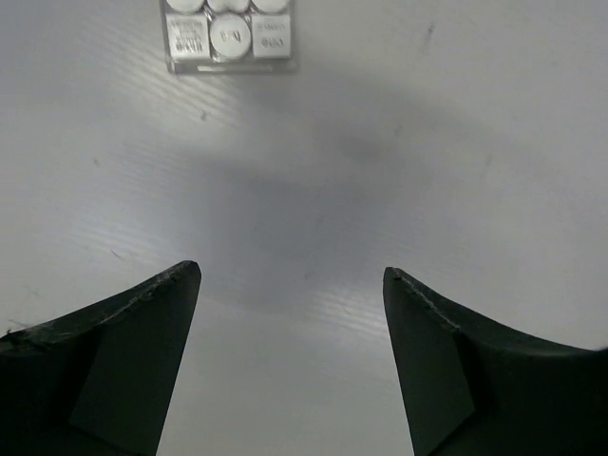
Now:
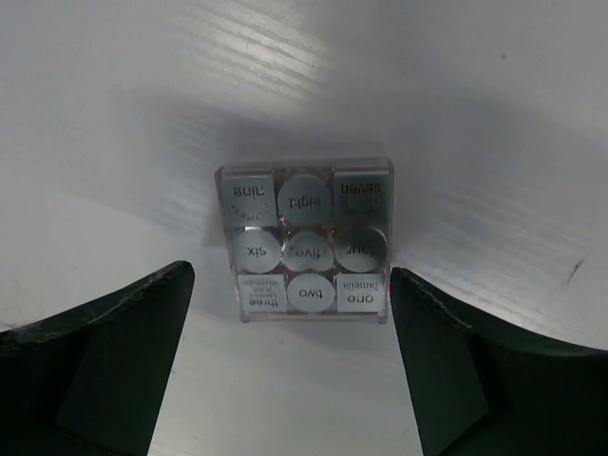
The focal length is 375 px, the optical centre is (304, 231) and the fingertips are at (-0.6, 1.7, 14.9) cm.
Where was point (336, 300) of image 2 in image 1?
[252, 44]
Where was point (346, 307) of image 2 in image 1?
[261, 52]
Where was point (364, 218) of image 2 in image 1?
out of view
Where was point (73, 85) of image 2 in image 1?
out of view
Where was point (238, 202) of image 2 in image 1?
out of view
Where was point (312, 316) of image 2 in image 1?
[232, 66]
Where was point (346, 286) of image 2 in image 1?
[260, 28]
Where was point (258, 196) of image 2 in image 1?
out of view
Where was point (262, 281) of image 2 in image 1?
[188, 22]
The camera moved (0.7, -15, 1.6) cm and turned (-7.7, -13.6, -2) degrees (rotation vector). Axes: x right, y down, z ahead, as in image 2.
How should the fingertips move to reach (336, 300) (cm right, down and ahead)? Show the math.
Same point in image 1: (252, 44)
Lens distortion: small
With the camera's turn undone = (252, 44) rotated by (7.7, 13.6, 2) degrees = (349, -24)
Disparity in y = -24 - 300 = -324 px
Pixels from centre = -24 - 231 = -255 px
Depth = (focal length * move down - pixels from centre * move ahead) / disparity = (375 * (-15) - (-255) * 1.6) / (-324) = (-5625 - (-408)) / (-324) = -5217 / (-324) = 16.1 cm
Right of the camera = (x - centre x) * depth / focal length = (336 - 304) * 16.1 / 375 = 1.4 cm
Down from the camera = (y - centre y) * depth / focal length = (300 - 231) * 16.1 / 375 = 3.0 cm
Offset = (right, down, depth) - fingertips = (1.4, 3.0, 16.1) - (-0.6, 1.7, 14.9) = (2.0, 1.3, 1.2) cm
Between the fingers? maybe
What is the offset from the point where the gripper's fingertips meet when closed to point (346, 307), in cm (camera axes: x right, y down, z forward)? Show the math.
Same point in image 1: (261, 52)
Lens distortion: small
With the camera's turn undone = (261, 52) rotated by (7.7, 13.6, 2) degrees = (358, -15)
Disparity in y = -15 - 307 = -322 px
Pixels from centre = -15 - 231 = -246 px
Depth = (focal length * move down - pixels from centre * move ahead) / disparity = (375 * (-15) - (-246) * 1.6) / (-322) = (-5625 - (-393.6)) / (-322) = -5231.4 / (-322) = 16.2 cm
Right of the camera = (x - centre x) * depth / focal length = (346 - 304) * 16.2 / 375 = 1.8 cm
Down from the camera = (y - centre y) * depth / focal length = (307 - 231) * 16.2 / 375 = 3.3 cm
Offset = (right, down, depth) - fingertips = (1.8, 3.3, 16.2) - (-0.6, 1.7, 14.9) = (2.4, 1.6, 1.3) cm
Between the fingers? no
